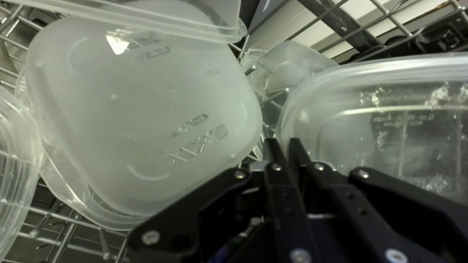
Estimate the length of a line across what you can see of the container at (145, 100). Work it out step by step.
Physical size ≈ 13.4 cm
Opposite edges: (40, 113), (250, 151)
Size in pixels = √((250 − 40)² + (151 − 113)²) = 213 px
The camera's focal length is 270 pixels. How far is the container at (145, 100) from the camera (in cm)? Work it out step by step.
Depth = focal length × physical size ÷ size in pixels = 270 × 13.4 ÷ 213 = 17.0 cm
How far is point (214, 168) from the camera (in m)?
0.186
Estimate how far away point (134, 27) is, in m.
0.174
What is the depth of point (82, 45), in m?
0.163
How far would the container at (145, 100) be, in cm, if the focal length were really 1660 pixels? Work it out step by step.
Depth = focal length × physical size ÷ size in pixels = 1660 × 13.4 ÷ 213 = 104.4 cm
